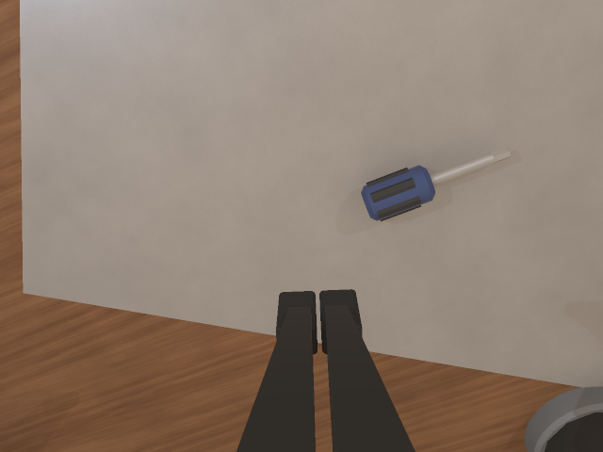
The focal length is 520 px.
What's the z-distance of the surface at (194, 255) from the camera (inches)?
13.4 in
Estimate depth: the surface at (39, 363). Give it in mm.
377 mm
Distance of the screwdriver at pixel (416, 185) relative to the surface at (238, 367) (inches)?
7.4 in
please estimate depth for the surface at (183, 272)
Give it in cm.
34.6 cm
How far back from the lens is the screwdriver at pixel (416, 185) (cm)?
29.8 cm
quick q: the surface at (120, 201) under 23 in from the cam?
yes
